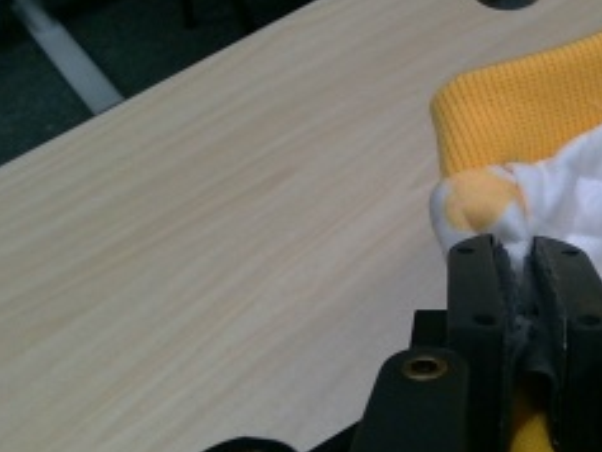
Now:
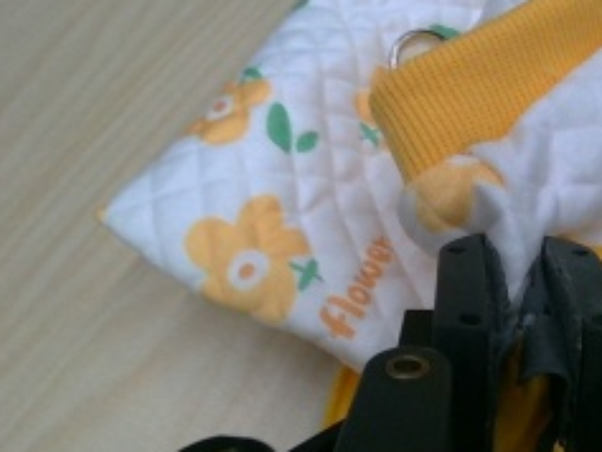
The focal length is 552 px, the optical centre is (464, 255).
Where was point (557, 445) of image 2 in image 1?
on the gripper
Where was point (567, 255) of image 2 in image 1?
on the gripper
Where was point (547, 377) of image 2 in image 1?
on the gripper
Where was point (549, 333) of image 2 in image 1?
on the gripper
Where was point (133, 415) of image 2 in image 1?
out of view
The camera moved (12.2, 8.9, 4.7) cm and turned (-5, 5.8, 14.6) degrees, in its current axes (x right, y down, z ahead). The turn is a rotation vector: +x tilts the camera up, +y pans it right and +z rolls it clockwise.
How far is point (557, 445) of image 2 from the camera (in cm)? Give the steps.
Match in image 1: it moves with the camera, so can't triangulate
Estimated depth ≈ 8.3 cm
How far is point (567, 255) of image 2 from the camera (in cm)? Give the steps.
Match in image 1: it moves with the camera, so can't triangulate
Estimated depth ≈ 9.5 cm
